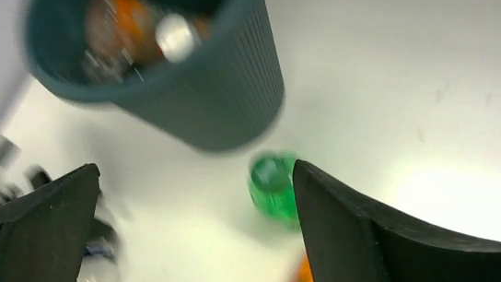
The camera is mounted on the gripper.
In a horizontally flipped copy of this photo, which side would the white cap at <176, 36> be on compared with the green bottle at <271, 174>, right or left?
=> Right
Suppose a calibration error shifted a marker from the white cap at <176, 36> to the green bottle at <271, 174>. In which direction is the shift, right or left?
=> Right
